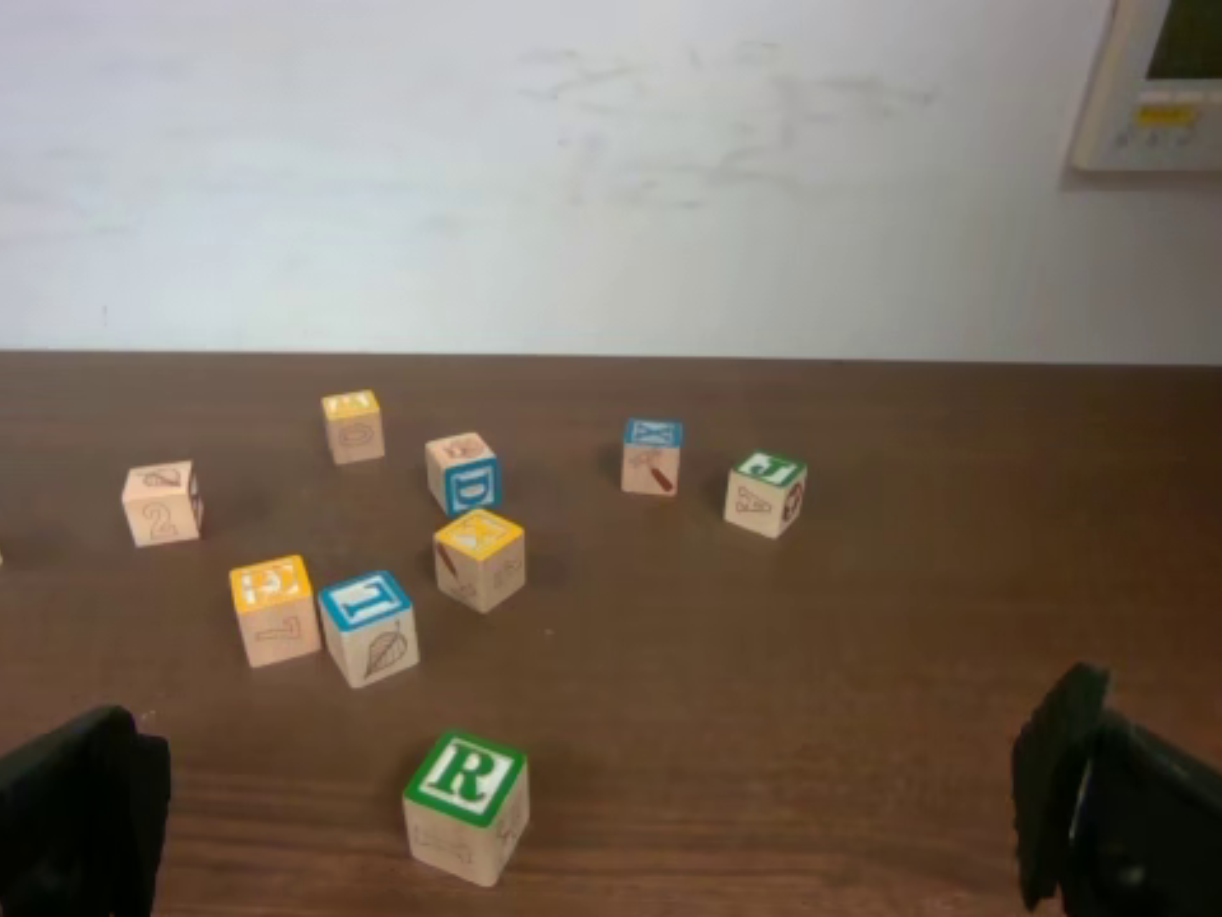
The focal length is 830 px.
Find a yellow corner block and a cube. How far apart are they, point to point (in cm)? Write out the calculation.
Yellow corner block: pixel (266, 584), depth ≈ 34.2 cm
Cube: pixel (367, 612), depth ≈ 32.8 cm
Offset across the image ≈ 4.6 cm
Depth offset = 34.2 - 32.8 = 1.4 cm
Distance = √(offset across the image² + depth offset²) = √(4.6² + 1.4²) = 4.8 cm
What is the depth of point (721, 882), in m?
0.26
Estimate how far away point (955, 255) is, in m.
0.58
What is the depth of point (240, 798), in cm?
28.8
